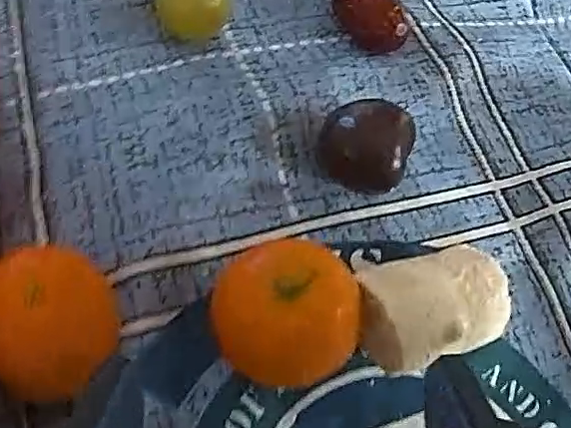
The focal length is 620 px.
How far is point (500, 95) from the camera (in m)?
0.214
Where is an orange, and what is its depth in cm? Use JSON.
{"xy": [287, 300], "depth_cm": 13.3}
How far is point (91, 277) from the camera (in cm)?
13.5
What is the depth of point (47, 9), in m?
0.197
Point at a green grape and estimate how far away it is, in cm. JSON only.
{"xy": [193, 3], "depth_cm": 18.9}
